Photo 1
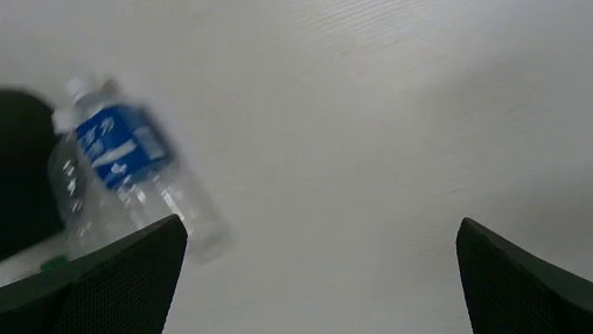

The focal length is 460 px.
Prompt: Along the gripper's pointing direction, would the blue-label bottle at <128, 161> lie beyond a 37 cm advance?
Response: no

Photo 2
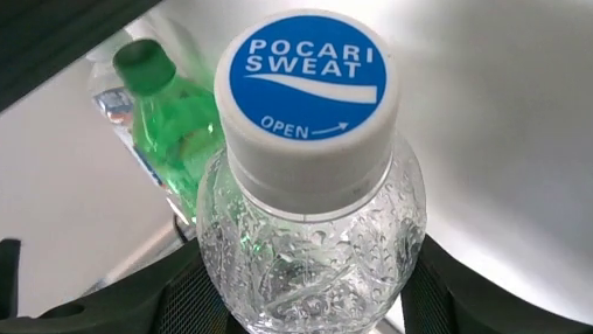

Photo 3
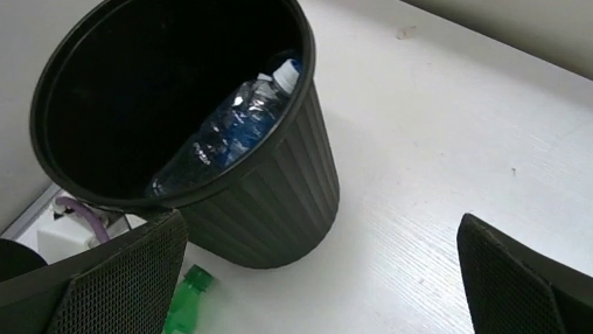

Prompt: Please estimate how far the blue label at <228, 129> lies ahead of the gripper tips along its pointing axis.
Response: 21.3 cm

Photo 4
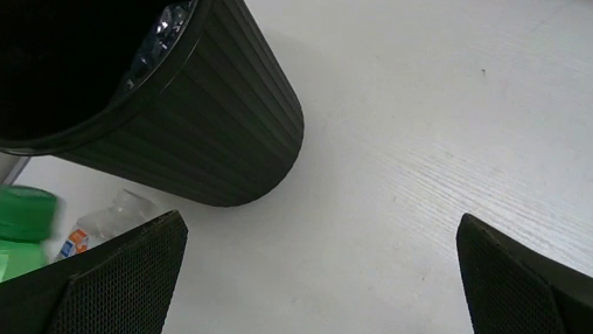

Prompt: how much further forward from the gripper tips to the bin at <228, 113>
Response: 19.0 cm

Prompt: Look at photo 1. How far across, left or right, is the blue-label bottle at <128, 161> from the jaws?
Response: left: 19.4 cm

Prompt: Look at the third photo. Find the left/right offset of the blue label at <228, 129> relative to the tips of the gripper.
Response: left: 9.6 cm

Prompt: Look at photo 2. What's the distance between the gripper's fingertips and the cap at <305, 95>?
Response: 8.1 cm

